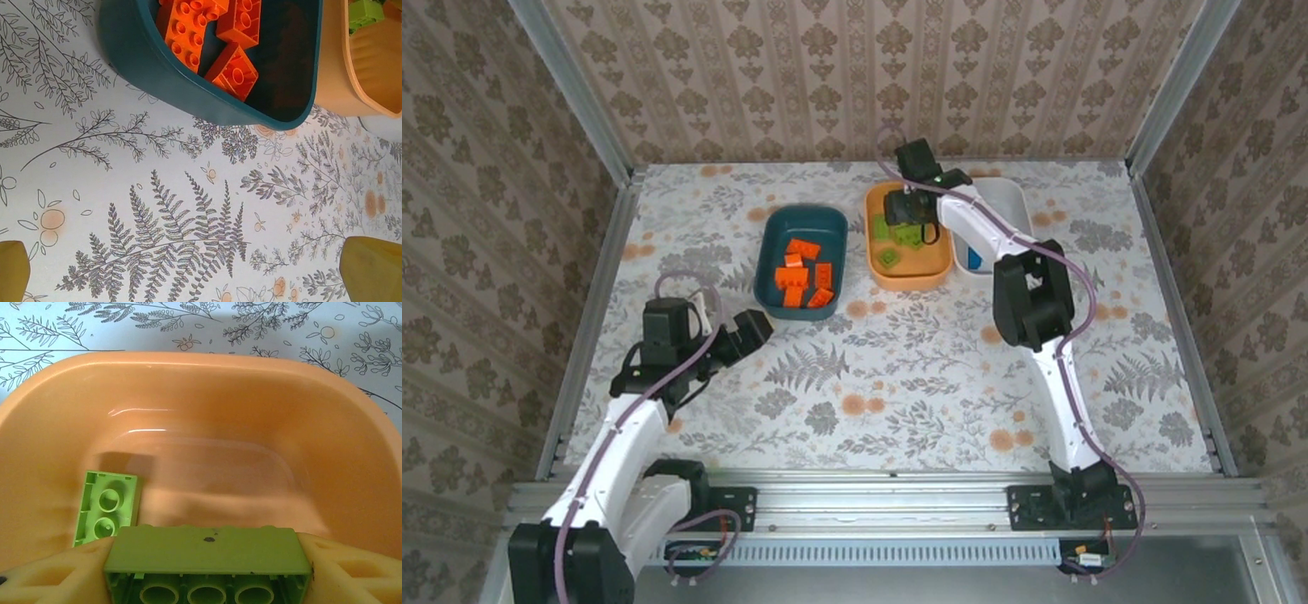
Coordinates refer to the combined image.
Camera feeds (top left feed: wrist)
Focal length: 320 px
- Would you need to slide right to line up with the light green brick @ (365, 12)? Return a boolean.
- true
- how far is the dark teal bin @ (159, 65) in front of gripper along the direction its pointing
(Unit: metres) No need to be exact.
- 0.08 m
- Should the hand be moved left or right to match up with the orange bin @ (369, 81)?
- right
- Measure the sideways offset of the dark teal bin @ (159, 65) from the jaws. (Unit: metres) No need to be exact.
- left by 0.01 m
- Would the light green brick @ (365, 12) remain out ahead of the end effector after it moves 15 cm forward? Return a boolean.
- true
